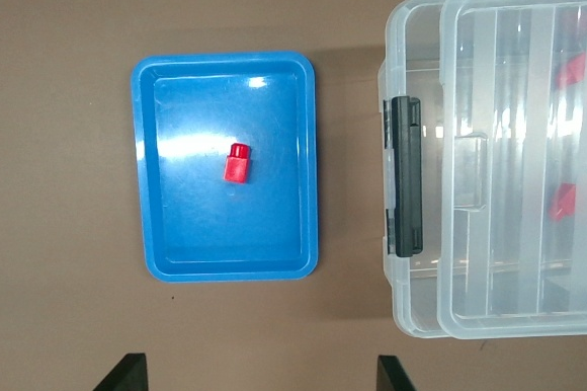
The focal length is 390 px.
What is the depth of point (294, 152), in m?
0.600
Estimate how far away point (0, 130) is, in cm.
59.2
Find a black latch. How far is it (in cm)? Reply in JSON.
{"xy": [405, 175], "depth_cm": 42.7}
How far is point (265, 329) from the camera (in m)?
0.644
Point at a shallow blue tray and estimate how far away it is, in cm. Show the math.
Position in the image: (153, 165)
Opposite edges: (222, 54), (230, 280)
Apparent size = sqrt((230 - 222)^2 + (280 - 54)^2) = 226 px
True size: about 33.0 cm
Distance = focal length * true size / apparent size = 390 * 33.0 / 226 = 56.9 cm
